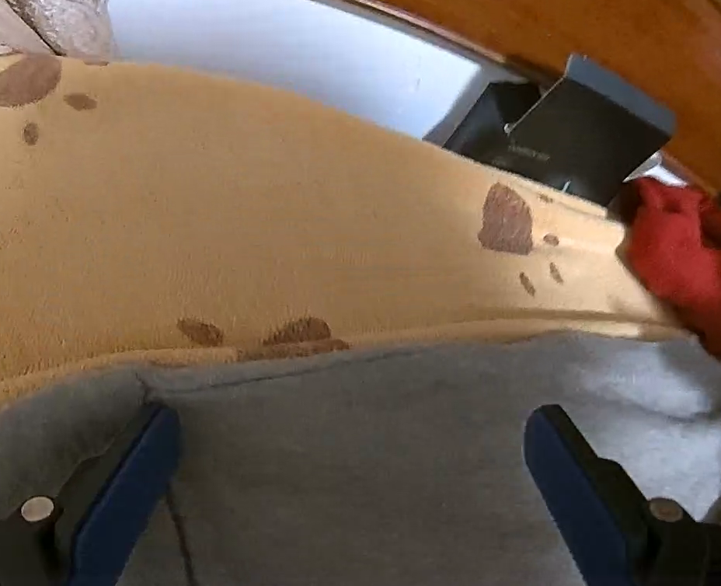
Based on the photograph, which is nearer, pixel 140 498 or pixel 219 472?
pixel 140 498

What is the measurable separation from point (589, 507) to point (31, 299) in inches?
5.87

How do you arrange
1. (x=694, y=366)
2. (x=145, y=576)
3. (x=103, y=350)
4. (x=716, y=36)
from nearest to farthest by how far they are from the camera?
(x=145, y=576)
(x=103, y=350)
(x=716, y=36)
(x=694, y=366)

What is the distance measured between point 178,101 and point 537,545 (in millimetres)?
215

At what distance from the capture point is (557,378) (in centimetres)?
16.9

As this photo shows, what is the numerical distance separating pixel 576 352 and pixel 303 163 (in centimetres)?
13.5

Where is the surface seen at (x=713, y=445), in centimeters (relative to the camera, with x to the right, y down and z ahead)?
(18.8, 8.4, 19.3)

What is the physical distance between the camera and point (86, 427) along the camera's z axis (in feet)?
0.32

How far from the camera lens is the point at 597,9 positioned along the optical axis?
17.6cm

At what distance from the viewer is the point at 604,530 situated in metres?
0.07

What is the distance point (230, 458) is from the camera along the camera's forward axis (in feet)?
0.36

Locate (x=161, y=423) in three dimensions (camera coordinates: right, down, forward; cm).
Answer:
(-4.5, 3.0, 9.9)

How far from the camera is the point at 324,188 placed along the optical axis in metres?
0.18

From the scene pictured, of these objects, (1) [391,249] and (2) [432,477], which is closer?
(2) [432,477]

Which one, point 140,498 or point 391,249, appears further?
point 391,249

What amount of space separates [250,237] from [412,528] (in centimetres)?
10.7

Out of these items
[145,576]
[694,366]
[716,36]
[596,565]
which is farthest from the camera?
[694,366]

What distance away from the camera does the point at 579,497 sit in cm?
7.9

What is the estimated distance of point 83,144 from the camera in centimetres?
15.0

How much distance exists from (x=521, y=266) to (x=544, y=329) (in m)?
0.03

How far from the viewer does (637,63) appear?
198 millimetres

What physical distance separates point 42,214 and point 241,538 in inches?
4.60

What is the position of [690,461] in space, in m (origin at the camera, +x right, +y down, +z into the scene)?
(0.161, 0.084, 0.182)
